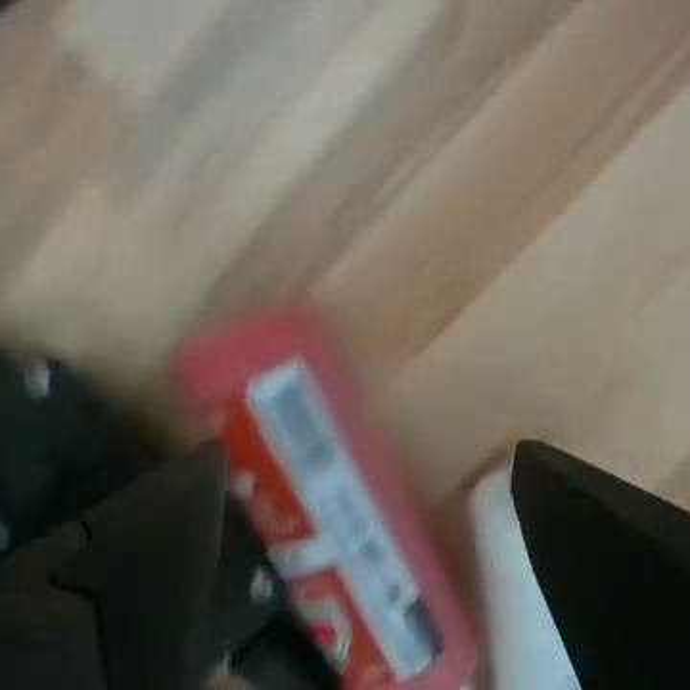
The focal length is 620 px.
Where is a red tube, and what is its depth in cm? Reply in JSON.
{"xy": [319, 503], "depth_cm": 18.2}
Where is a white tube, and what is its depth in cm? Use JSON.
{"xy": [512, 577], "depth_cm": 22.9}
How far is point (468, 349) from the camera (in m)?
0.218
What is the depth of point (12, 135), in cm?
22.5
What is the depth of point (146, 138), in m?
0.219
